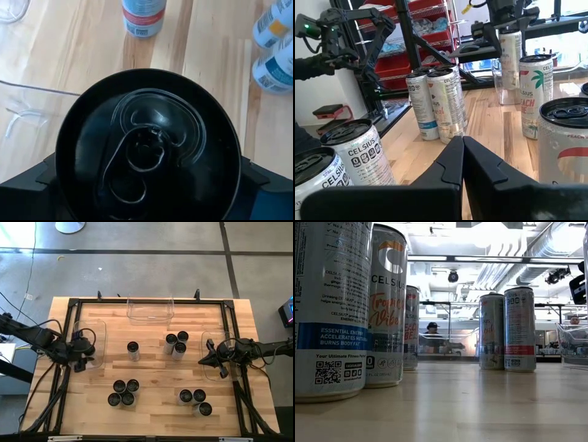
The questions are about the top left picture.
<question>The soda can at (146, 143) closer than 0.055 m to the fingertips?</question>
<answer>Yep</answer>
